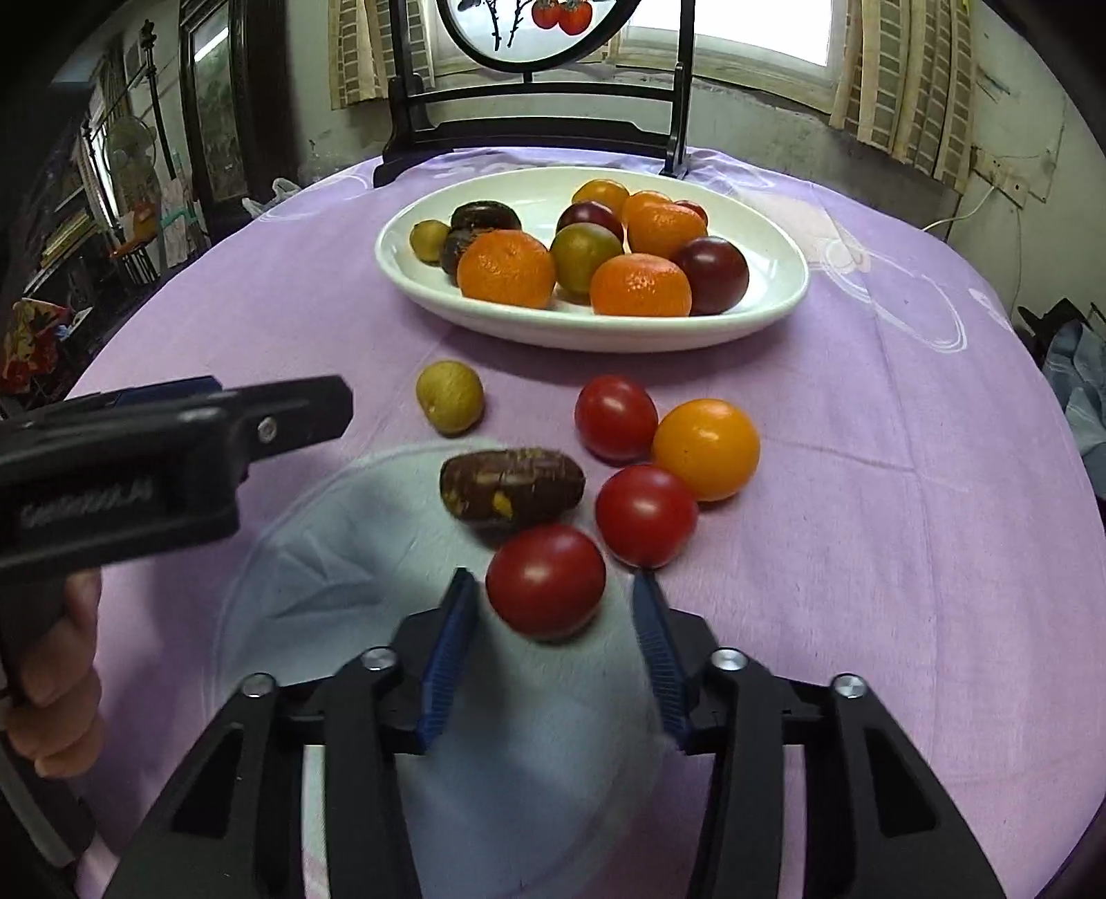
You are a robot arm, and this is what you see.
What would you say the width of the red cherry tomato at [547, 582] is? The true width of the red cherry tomato at [547, 582] is 0.030 meters.
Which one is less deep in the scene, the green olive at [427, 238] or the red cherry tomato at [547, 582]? Measured from the camera, the closer of the green olive at [427, 238] and the red cherry tomato at [547, 582] is the red cherry tomato.
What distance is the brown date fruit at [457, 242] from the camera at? The z-distance from the camera to the brown date fruit at [457, 242] is 0.198 meters.
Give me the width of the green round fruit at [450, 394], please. Width-wise, the green round fruit at [450, 394] comes in at 0.024 meters.
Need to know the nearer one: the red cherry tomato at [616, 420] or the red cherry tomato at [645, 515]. Between the red cherry tomato at [616, 420] and the red cherry tomato at [645, 515], the one closer to the camera is the red cherry tomato at [645, 515].
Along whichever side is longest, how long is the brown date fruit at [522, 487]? The estimated length of the brown date fruit at [522, 487] is 0.040 meters.
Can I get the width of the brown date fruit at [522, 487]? The breadth of the brown date fruit at [522, 487] is about 0.021 meters.
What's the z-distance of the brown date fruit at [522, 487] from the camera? Relative to the camera, the brown date fruit at [522, 487] sits at a depth of 0.107 meters.
